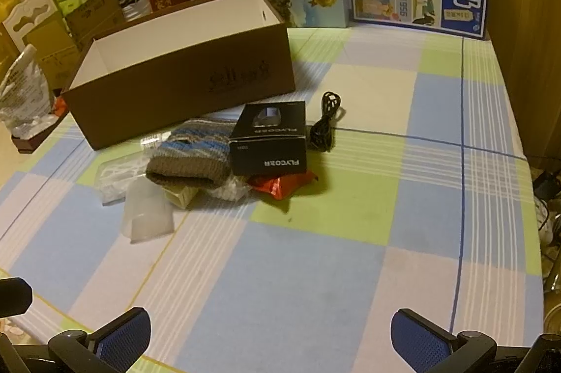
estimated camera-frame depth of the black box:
37.1 cm.
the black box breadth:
7.9 cm.
